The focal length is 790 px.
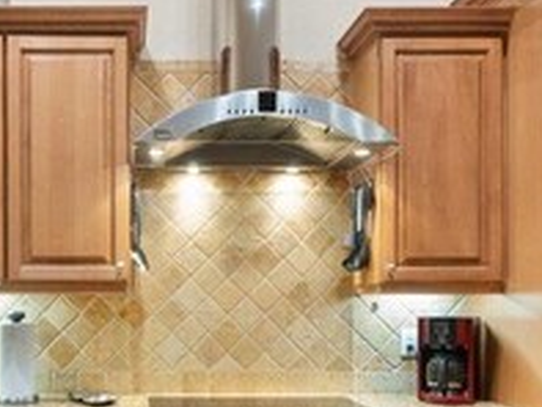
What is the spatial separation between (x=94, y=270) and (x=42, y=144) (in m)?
0.51

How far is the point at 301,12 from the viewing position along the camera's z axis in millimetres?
3545

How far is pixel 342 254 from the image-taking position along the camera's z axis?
134 inches

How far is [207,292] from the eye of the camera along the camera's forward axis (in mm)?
3288

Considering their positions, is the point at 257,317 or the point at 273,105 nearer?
the point at 273,105

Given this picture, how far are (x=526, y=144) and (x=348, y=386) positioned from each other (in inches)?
46.3

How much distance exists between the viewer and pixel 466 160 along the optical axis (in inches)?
123

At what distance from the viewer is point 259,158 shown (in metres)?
3.19

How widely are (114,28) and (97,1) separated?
1.52ft

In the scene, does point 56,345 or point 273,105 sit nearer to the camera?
point 273,105

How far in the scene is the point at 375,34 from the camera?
3.16 metres

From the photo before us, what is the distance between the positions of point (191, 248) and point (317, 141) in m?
0.70

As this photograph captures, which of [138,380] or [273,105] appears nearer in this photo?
[273,105]

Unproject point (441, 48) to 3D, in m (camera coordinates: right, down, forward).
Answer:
(0.61, -0.56, 3.16)

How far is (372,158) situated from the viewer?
10.2 feet

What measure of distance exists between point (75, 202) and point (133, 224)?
25 centimetres

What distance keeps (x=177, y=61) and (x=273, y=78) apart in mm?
461

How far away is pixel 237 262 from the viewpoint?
3.32 metres

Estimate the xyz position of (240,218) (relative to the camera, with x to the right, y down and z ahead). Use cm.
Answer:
(-14, 7, 335)

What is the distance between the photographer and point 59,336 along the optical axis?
3149 mm

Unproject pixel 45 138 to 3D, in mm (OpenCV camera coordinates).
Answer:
(-848, -240, 2891)
